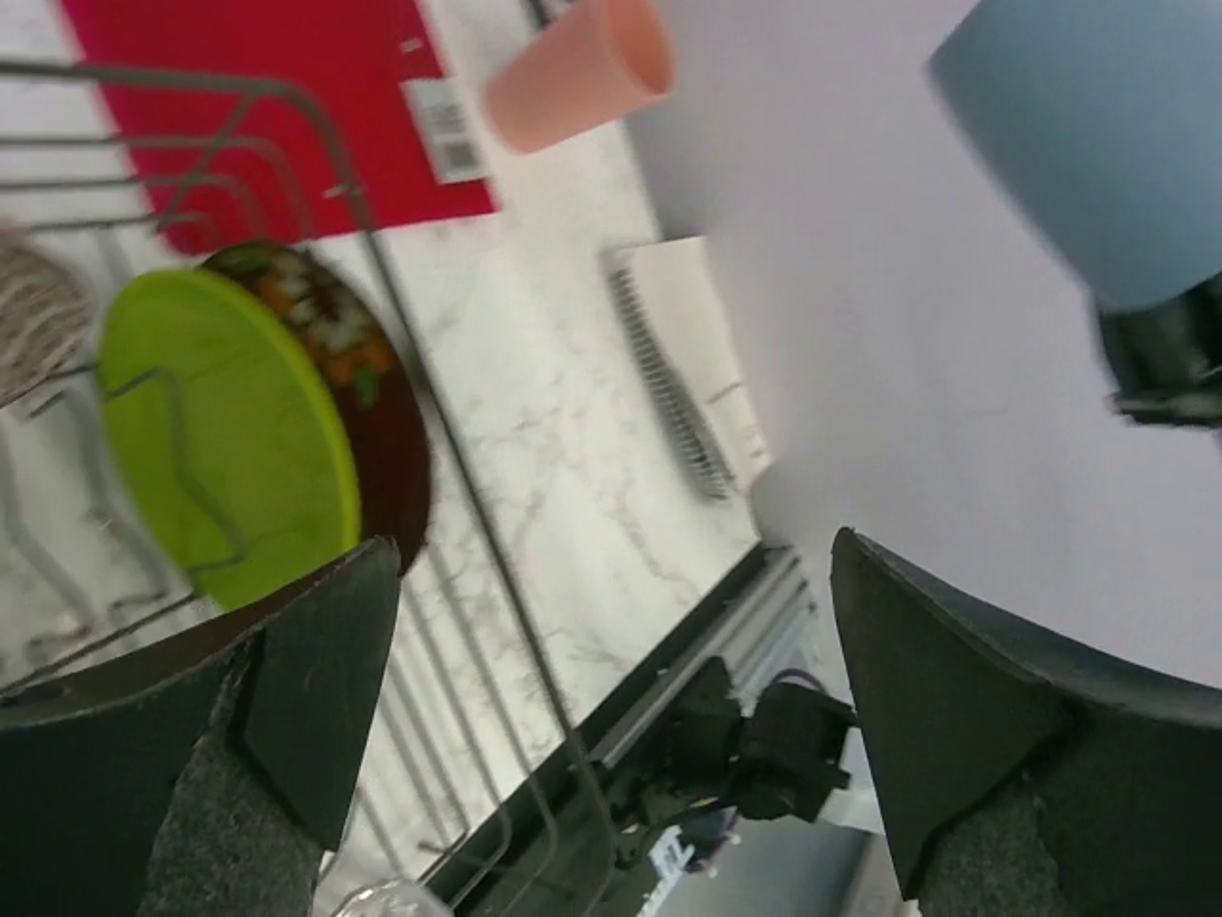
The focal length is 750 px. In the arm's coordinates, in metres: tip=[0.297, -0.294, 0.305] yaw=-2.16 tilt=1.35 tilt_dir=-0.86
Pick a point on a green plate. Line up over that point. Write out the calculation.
Green plate: pixel (230, 430)
Going straight down, the gripper lands at: (113, 649)
Offset right in the image ≈ -0.004 m
Offset up in the image ≈ 0.076 m
Image right, in the arm's axes = (cos(yaw), sin(yaw)) = (cos(-2.16), sin(-2.16)) = (-0.556, -0.831)
Image up, in the arm's axes = (-sin(yaw), cos(yaw)) = (0.831, -0.556)
Move = offset right × image right + offset up × image up = -0.004 × (-0.556, -0.831) + 0.076 × (0.831, -0.556) = (0.065, -0.039) m
New position = tip + move = (0.297, -0.294) + (0.065, -0.039) = (0.362, -0.333) m
Length of the move = √(0.065² + (-0.039)²) = 0.076 m
Lined up before moving (within 0.02 m)? 0.076 ≥ 0.02, so no
